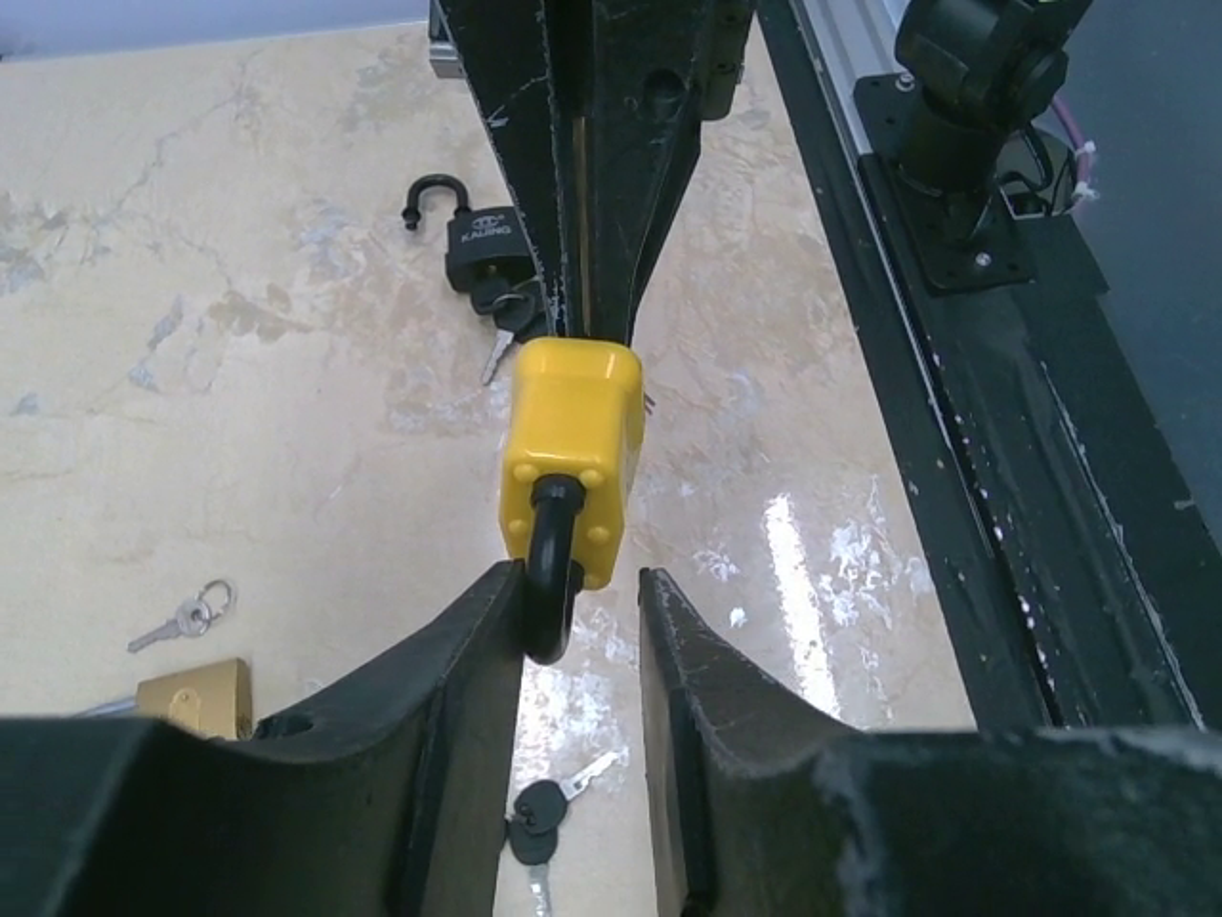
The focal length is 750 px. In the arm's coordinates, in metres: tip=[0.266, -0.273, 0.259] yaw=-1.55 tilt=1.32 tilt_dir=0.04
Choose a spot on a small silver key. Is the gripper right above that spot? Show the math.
Small silver key: pixel (485, 381)
Where the gripper would land: (582, 587)
Gap right in the image ~ -0.091 m
Gap up in the image ~ 0.208 m
Image right, in the arm's axes = (cos(yaw), sin(yaw)) = (cos(-1.55), sin(-1.55)) = (0.021, -1.000)
Image up, in the arm's axes = (-sin(yaw), cos(yaw)) = (1.000, 0.021)
Move = gap right * image right + gap up * image up = -0.091 * (0.021, -1.000) + 0.208 * (1.000, 0.021) = (0.206, 0.095) m
Target = tip + move = (0.266, -0.273) + (0.206, 0.095) = (0.472, -0.178) m
Distance to move = sqrt(0.206**2 + 0.095**2) = 0.227 m
Lined up (within 0.02 m)? 0.227 >= 0.02, so no
